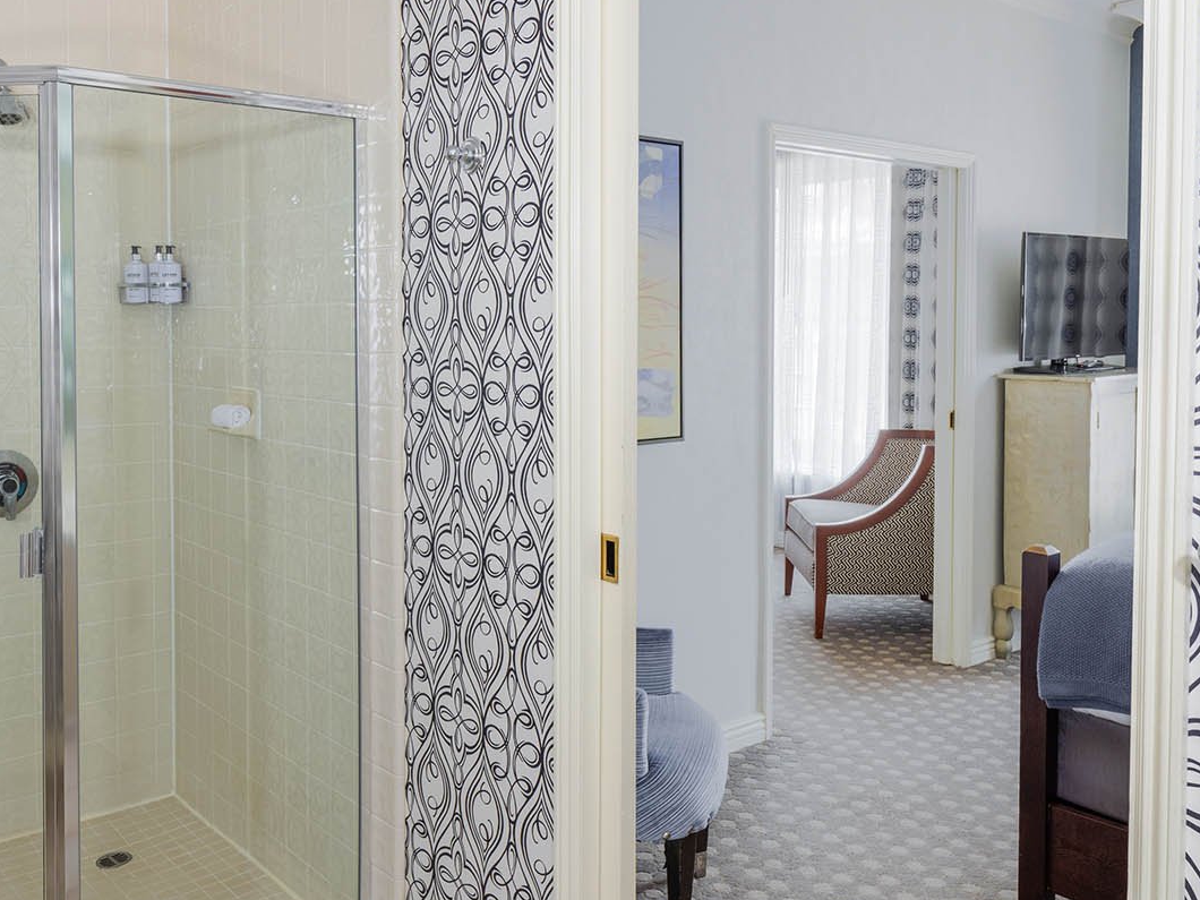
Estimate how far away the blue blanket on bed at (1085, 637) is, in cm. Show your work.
Edge pixels: (1108, 539), (1105, 712)
True span ≈ 34.9 cm
Apparent span = sqrt((1108 - 1105)^2 + (712 - 539)^2) = 173 px
Focal length ≈ 1280 px
Depth = focal length * true span / apparent span = 1280 * 34.9 / 173 = 258.2 cm
